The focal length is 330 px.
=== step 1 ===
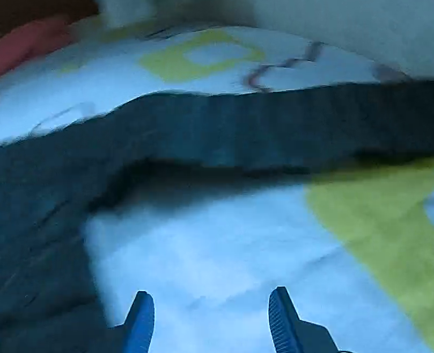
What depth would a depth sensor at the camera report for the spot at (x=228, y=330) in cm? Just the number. 17.6
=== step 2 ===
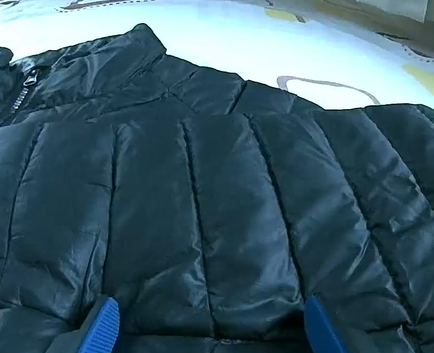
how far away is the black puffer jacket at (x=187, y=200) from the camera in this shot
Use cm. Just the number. 14.1
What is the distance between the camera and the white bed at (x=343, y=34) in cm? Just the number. 51.5
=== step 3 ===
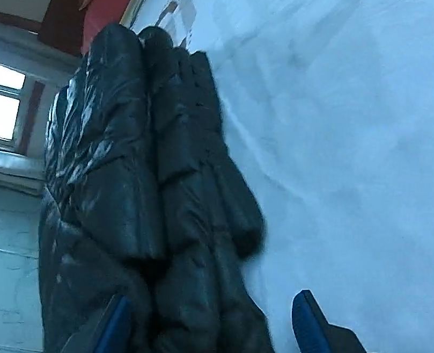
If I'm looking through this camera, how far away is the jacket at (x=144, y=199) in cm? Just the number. 15.2
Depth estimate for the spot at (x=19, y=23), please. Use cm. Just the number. 153.8
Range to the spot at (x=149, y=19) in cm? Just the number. 62.8
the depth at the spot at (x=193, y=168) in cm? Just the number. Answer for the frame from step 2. 15.6
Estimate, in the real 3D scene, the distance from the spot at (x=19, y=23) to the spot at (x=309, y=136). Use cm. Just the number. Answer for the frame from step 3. 204.0
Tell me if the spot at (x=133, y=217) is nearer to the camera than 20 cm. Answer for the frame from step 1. no
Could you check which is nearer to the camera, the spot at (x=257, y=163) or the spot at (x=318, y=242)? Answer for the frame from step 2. spot at (x=318, y=242)
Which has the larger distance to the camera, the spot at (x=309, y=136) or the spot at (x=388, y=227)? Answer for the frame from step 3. spot at (x=309, y=136)
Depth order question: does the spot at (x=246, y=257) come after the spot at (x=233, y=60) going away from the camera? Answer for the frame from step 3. no
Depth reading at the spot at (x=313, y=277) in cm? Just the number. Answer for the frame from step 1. 19.5
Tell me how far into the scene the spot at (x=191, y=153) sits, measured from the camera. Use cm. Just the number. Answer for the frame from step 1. 28.0
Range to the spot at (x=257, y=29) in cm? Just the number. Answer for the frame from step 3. 23.7
